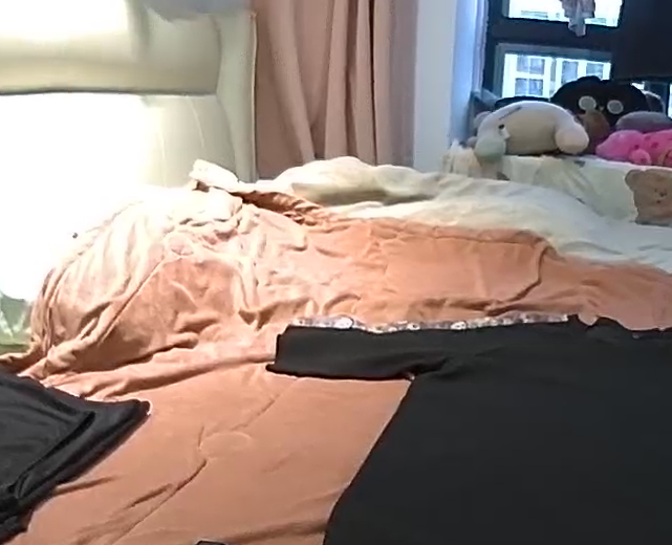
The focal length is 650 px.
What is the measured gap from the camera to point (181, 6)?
1.74 meters

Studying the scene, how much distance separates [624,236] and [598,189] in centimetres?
35.8

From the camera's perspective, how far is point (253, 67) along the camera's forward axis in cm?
201.3

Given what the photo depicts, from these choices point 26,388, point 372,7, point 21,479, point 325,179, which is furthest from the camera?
point 372,7

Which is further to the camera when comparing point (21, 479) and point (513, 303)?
point (513, 303)

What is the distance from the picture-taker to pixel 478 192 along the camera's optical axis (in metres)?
1.61

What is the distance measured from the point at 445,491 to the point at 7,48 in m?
1.10

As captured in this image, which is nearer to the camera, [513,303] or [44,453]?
[44,453]

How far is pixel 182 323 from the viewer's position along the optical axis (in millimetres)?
897

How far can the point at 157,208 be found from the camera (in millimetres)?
1041

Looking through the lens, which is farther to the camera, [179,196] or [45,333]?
[179,196]

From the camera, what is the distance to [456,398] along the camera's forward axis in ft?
2.23

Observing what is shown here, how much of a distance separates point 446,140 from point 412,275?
3.170 ft

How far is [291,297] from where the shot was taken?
39.42 inches

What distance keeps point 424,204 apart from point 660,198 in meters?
0.88

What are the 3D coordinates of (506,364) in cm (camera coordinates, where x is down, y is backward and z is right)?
(11.4, -77.4, 21.1)

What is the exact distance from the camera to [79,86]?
4.248 ft

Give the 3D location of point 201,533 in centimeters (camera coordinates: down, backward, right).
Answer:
(19.3, -46.0, -11.1)

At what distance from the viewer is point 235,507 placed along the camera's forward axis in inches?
19.58

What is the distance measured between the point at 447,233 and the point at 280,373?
0.64m

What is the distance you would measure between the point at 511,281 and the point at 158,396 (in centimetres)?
67.1

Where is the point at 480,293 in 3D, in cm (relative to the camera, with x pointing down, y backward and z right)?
(3.6, -107.2, 24.5)

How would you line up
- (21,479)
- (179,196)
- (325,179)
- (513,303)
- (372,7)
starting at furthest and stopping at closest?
1. (372,7)
2. (325,179)
3. (179,196)
4. (513,303)
5. (21,479)
